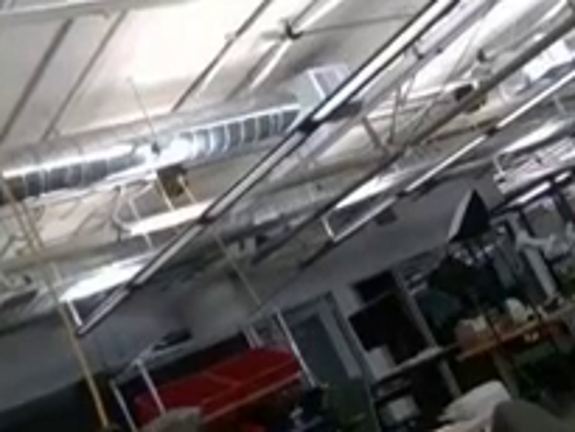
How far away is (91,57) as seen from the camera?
155.34 inches

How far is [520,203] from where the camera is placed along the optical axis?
5419mm

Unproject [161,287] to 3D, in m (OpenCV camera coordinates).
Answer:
(-0.722, 0.410, 5.131)

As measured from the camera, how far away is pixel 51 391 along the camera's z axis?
480.5 cm

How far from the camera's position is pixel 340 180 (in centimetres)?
534.6

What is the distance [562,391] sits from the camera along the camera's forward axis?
5444 millimetres

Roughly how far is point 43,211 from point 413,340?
220.4cm

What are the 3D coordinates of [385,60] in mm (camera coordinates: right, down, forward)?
(505, -805, 4852)

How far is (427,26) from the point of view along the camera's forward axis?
183.24 inches

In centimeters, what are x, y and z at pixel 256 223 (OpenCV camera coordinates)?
(-18.5, 4.7, 524.7)

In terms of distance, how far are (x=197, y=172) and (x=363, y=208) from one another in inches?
38.95

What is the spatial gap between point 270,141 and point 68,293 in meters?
1.385

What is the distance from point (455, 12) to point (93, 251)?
2308 millimetres

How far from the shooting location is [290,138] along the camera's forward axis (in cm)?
502.1

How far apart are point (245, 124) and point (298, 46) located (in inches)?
19.40

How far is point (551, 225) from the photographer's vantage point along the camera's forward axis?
18.182ft

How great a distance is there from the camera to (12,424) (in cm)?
444.4

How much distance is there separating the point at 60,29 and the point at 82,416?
2.031 m
